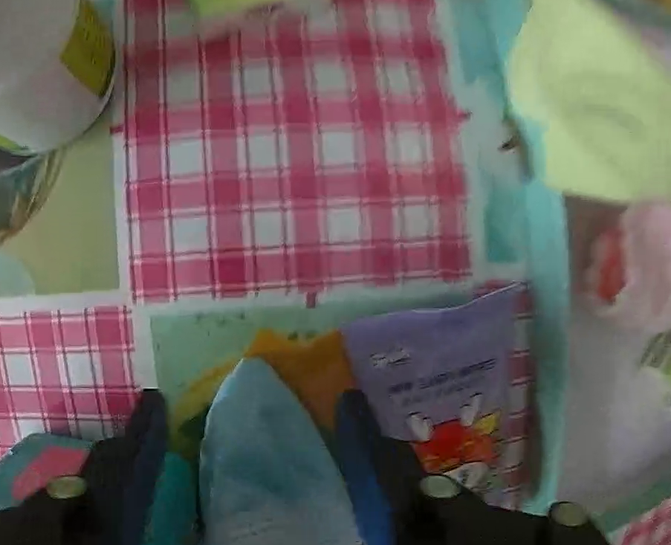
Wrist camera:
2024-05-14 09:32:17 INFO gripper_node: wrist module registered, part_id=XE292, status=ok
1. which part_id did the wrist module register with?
XE292
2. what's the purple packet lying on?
It's lying on the patterned cloth with pink and white checks.
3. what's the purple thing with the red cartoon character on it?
a packet or pouch
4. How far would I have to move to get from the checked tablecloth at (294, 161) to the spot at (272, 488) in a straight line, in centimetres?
10.5 cm
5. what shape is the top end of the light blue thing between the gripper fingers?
It tapers upward to a rounded point.
